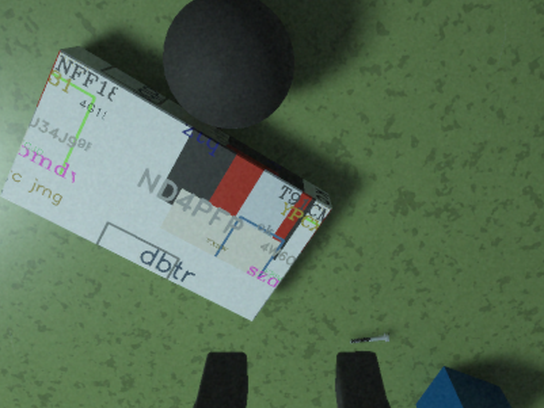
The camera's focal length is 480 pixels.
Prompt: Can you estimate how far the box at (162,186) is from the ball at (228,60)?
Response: 8.1 centimeters

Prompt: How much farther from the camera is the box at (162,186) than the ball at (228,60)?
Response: 5.4 centimeters

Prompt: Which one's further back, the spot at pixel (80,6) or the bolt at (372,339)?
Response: The bolt at (372,339)

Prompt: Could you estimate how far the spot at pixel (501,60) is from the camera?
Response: 23.6 centimeters

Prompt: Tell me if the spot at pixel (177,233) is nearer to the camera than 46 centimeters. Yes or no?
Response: Yes

